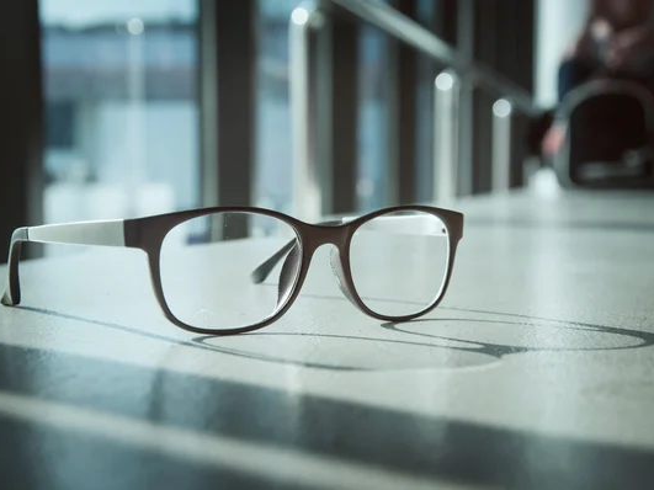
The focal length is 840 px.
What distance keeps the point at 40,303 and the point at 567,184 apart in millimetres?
3228

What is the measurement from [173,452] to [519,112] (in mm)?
4592

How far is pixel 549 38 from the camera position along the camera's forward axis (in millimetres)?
6065

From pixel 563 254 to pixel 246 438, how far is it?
2.77 feet

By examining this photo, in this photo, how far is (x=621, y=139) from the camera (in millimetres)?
3423

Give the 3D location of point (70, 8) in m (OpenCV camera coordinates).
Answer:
(-1.51, -1.40, 4.98)

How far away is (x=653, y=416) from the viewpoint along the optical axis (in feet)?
0.95

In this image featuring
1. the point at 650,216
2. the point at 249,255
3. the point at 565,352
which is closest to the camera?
the point at 565,352

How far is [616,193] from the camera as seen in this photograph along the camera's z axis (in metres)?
3.47

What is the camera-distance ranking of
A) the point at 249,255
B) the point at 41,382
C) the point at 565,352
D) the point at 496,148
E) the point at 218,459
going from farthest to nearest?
1. the point at 496,148
2. the point at 249,255
3. the point at 565,352
4. the point at 41,382
5. the point at 218,459

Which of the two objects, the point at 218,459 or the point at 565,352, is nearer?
the point at 218,459

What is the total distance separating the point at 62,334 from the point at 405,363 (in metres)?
0.19

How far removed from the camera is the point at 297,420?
28 centimetres

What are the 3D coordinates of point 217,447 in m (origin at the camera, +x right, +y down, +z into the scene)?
(-0.03, 0.06, 0.25)

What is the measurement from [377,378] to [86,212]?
508 centimetres

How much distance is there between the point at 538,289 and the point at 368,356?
0.31 m

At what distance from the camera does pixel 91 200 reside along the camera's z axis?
552cm

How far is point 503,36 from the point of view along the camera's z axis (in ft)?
16.8

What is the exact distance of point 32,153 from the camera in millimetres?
1074

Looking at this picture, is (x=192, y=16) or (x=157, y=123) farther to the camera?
(x=157, y=123)

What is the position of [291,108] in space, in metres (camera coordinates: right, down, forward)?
(-0.06, -0.25, 1.53)

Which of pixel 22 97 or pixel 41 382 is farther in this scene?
pixel 22 97

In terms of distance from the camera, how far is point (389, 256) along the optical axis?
0.95m
